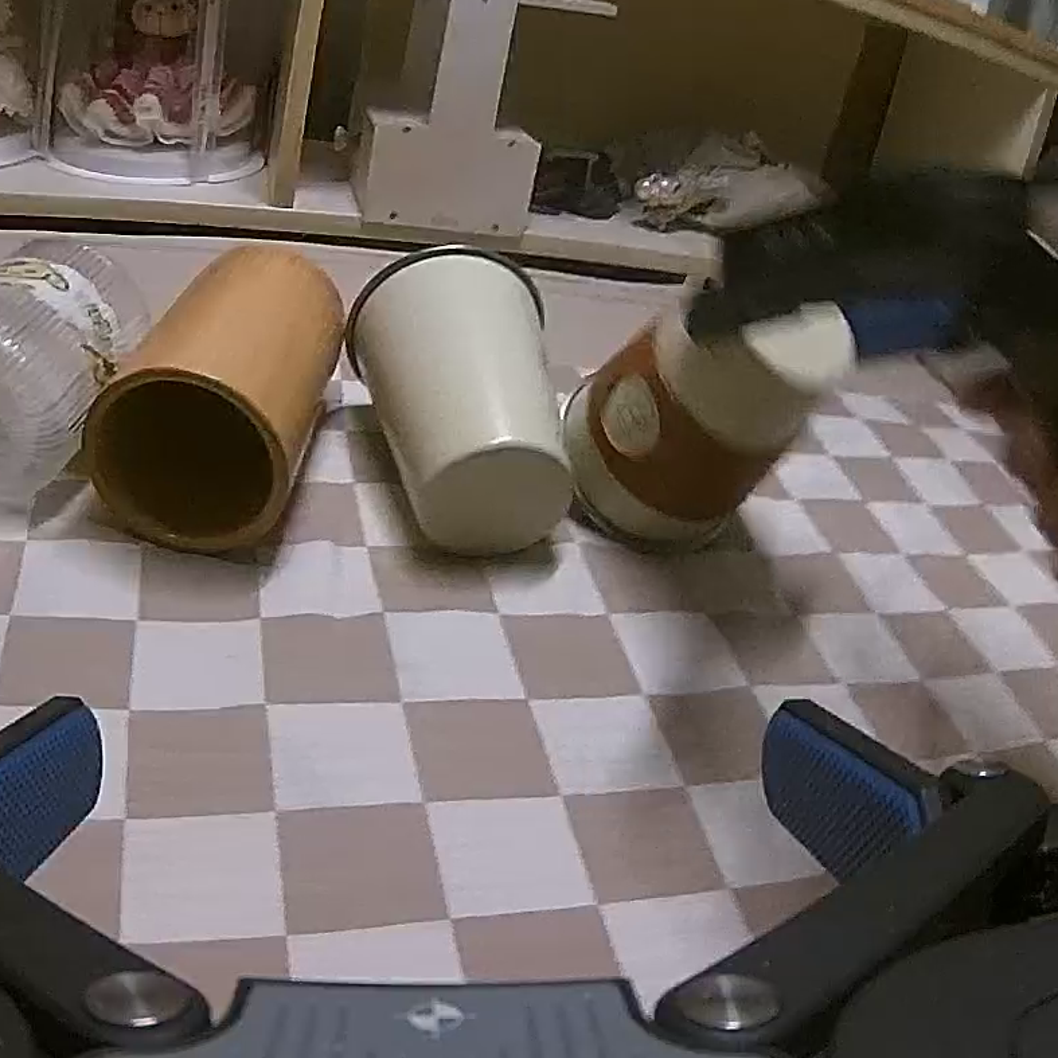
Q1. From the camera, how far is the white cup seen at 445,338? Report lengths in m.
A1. 0.373 metres.

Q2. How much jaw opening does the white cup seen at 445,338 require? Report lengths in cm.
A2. Maybe 6.5 centimetres.

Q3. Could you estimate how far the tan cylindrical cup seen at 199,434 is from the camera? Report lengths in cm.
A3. That's 36.3 centimetres.

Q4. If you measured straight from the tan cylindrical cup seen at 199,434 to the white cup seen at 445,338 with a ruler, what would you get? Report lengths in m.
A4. 0.098 metres

